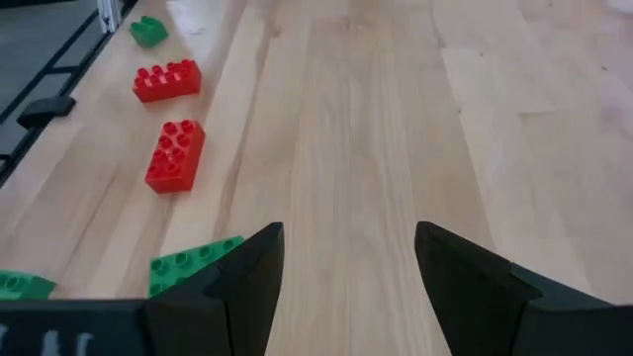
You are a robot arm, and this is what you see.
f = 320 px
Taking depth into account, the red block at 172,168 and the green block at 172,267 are 3.4in apart.
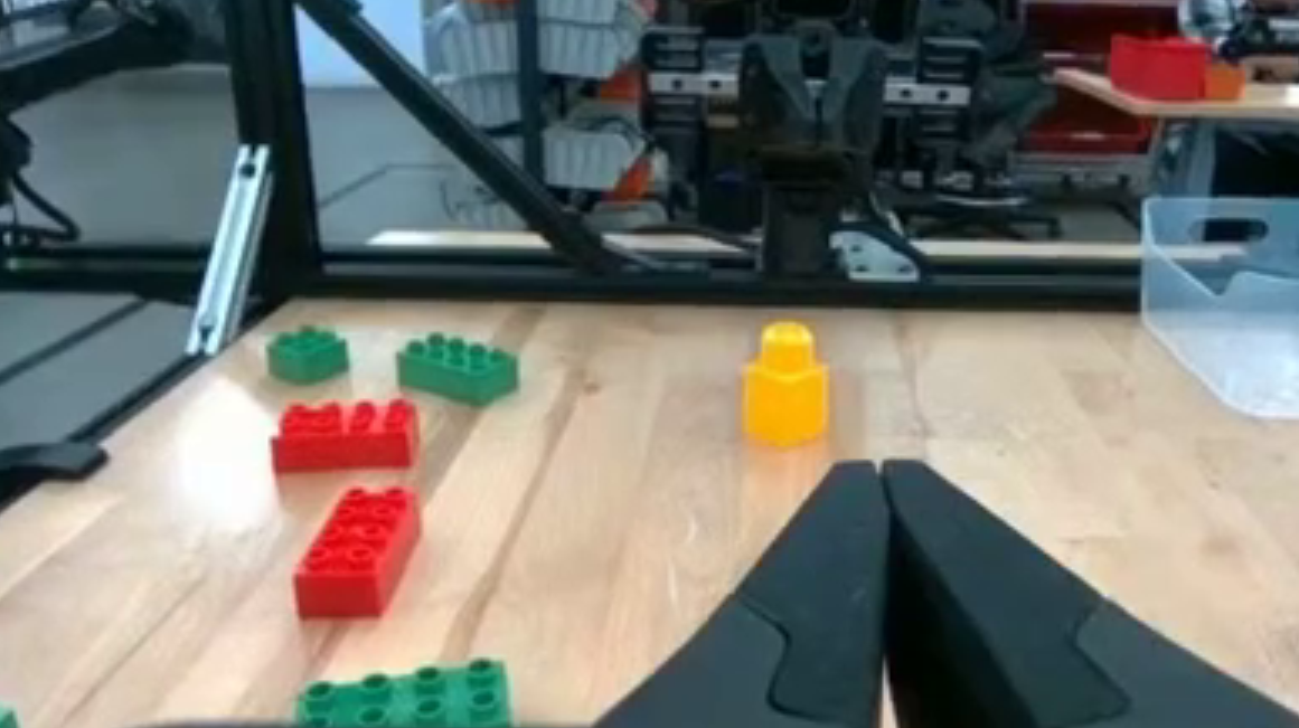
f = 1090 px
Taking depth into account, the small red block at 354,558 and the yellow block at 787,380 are 8.8in apart.
